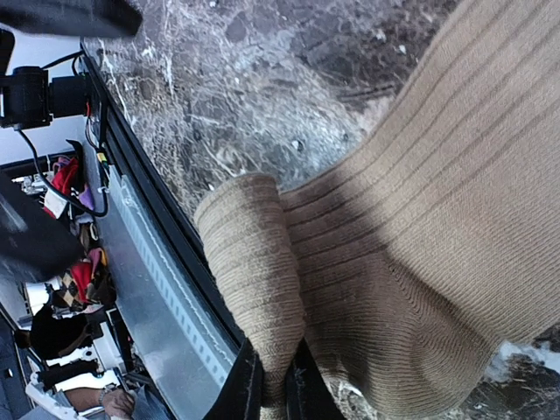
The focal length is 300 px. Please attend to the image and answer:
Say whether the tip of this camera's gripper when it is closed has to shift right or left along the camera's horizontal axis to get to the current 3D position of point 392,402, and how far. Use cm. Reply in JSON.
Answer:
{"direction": "right", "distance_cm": 3.6}

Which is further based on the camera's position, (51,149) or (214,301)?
(51,149)

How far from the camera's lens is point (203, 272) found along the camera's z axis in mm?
204

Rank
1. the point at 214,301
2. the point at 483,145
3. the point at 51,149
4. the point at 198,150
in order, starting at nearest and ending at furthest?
the point at 483,145
the point at 198,150
the point at 214,301
the point at 51,149

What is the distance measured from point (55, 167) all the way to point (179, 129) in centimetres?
55.1

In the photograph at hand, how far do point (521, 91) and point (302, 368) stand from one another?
0.092 meters

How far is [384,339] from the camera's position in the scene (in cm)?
8.0

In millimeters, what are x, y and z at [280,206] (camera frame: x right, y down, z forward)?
(3, -1, 91)

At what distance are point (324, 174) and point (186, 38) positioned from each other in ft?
0.425

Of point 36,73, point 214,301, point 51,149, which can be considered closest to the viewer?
point 214,301

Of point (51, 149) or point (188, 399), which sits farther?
point (51, 149)

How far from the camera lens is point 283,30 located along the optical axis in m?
0.106

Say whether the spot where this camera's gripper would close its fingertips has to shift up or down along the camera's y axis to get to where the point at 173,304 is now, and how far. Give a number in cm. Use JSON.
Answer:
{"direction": "down", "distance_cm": 3.8}

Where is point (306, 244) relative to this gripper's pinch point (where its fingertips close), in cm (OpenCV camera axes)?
(1.2, -4.0, 1.1)

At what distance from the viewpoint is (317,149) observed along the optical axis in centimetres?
10.9

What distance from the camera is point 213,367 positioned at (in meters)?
0.232

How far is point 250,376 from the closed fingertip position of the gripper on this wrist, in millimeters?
25

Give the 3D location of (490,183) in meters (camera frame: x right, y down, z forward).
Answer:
(0.055, -0.007, 0.062)

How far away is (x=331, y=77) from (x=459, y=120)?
0.157 feet

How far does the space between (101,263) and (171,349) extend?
335 millimetres

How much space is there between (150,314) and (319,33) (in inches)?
14.57

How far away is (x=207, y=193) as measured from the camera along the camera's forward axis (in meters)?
0.175

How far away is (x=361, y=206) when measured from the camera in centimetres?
9.3

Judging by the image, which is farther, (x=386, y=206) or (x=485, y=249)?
(x=386, y=206)

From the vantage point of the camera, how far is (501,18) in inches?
1.99

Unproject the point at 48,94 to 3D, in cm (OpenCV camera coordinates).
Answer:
(-31.2, -16.1, 31.7)

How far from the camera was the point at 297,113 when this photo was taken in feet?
0.365
